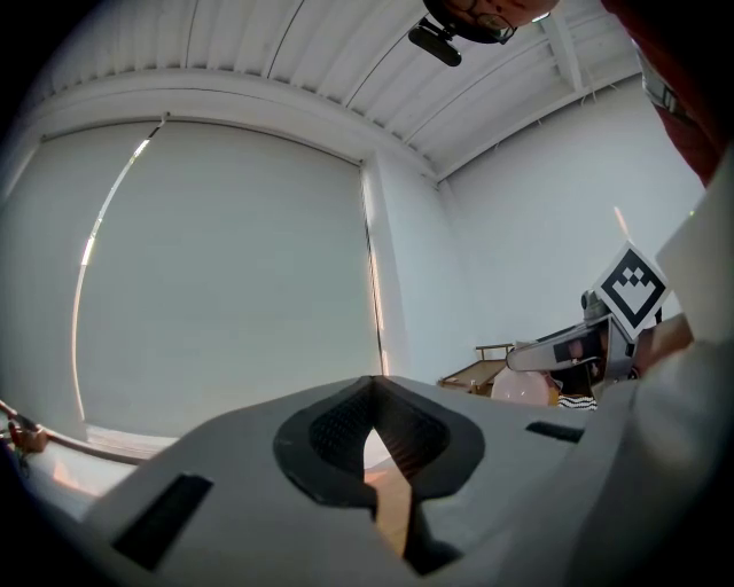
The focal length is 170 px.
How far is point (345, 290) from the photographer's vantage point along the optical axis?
107.0 cm

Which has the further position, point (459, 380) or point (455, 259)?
point (455, 259)

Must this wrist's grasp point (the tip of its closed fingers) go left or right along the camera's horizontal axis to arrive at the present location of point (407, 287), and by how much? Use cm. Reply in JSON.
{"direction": "right", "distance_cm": 24.3}

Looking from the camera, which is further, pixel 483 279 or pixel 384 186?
pixel 483 279

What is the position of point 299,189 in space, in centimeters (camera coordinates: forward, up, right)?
(102.1, 67.8, -45.3)

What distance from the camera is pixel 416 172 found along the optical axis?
1.649m

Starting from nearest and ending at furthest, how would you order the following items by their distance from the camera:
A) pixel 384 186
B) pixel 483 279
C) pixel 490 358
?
pixel 384 186, pixel 490 358, pixel 483 279

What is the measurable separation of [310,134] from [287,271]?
1.176 metres

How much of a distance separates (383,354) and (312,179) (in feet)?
4.390

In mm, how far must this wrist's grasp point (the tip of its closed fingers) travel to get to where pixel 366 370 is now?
1018

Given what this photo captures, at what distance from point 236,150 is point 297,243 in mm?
810

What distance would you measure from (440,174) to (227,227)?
2144mm

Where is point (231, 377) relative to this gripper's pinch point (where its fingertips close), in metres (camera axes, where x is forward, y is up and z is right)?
(0.494, -0.334, -0.614)

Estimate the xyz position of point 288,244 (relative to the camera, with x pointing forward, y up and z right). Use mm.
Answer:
(908, 260, -445)

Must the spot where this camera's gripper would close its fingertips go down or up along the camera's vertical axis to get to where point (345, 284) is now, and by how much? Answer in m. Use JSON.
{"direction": "up", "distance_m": 0.091}

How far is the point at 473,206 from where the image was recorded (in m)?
1.596

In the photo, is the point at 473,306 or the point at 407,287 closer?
the point at 407,287

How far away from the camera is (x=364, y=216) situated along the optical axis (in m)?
1.315

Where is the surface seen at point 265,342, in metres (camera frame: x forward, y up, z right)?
(0.735, -0.244, -0.484)

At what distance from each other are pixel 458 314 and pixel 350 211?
1.226 meters

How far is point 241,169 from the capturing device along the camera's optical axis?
79.8 cm

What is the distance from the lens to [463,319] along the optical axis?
56.41 inches

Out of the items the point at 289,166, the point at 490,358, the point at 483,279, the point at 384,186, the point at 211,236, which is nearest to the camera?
the point at 211,236

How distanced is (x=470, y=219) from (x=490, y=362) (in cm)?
144.1

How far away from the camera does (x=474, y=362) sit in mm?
1378

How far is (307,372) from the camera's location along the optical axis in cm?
81.8

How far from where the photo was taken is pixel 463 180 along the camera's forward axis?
1661mm
